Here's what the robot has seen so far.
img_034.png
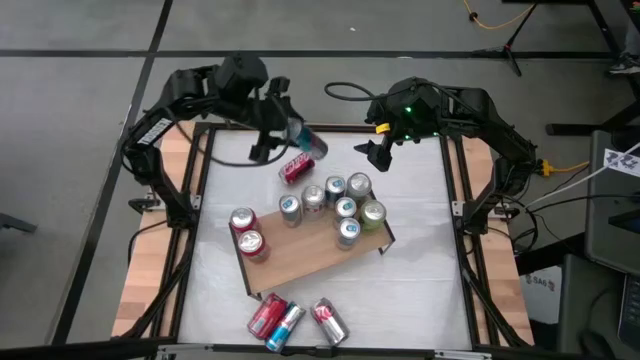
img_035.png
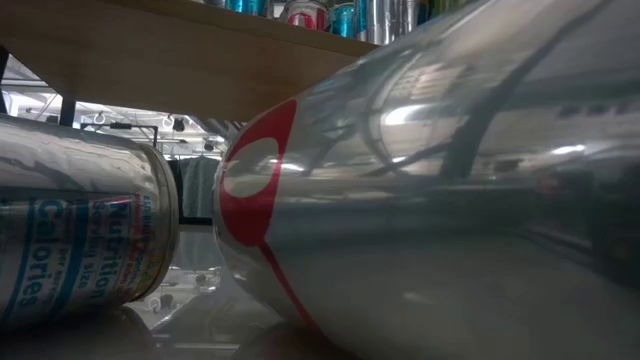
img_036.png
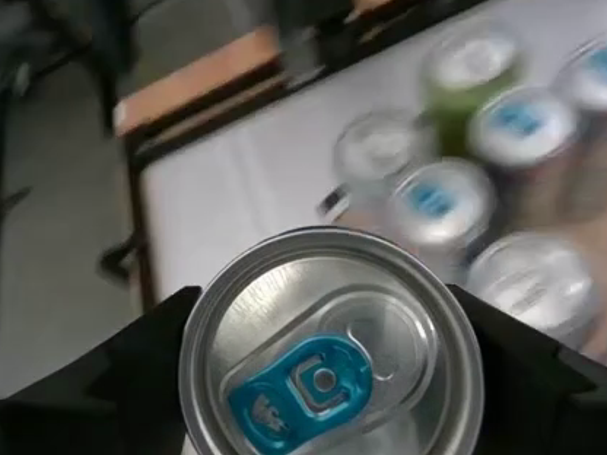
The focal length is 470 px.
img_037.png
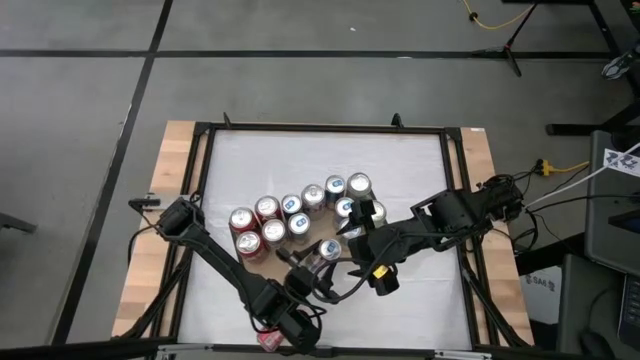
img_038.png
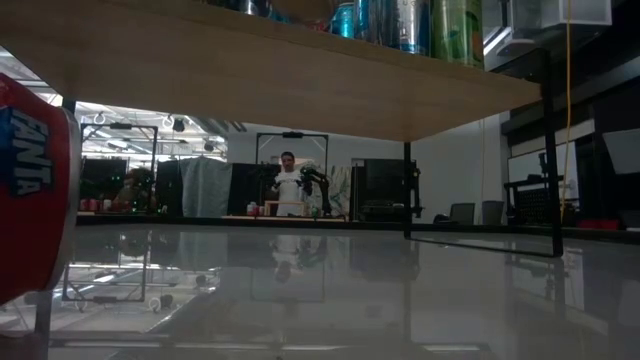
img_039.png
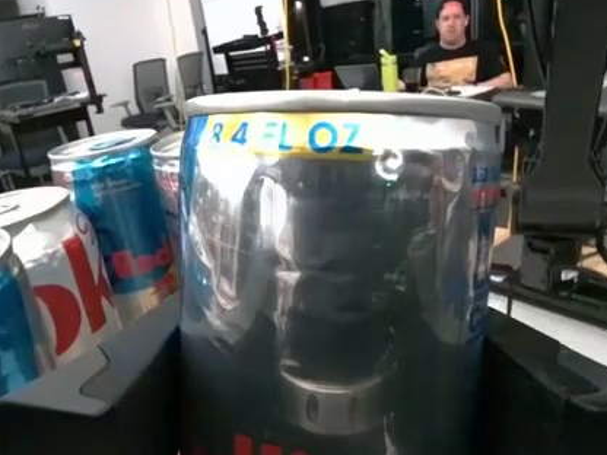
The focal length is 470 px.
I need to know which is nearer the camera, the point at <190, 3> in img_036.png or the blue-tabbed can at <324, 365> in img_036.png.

The blue-tabbed can at <324, 365> in img_036.png.

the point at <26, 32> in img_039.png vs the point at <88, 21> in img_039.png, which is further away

The point at <88, 21> in img_039.png.

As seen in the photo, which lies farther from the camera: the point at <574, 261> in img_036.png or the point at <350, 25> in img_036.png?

The point at <350, 25> in img_036.png.

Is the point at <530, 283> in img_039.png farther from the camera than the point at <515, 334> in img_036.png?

Yes.

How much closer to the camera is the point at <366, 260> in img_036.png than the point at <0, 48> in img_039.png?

110 inches.

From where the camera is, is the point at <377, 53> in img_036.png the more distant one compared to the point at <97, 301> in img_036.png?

No.

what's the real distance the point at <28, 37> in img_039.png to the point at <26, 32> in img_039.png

~1 inch.

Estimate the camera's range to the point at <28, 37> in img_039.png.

~116 inches.

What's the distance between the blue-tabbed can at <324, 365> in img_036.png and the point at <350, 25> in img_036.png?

~27 inches.

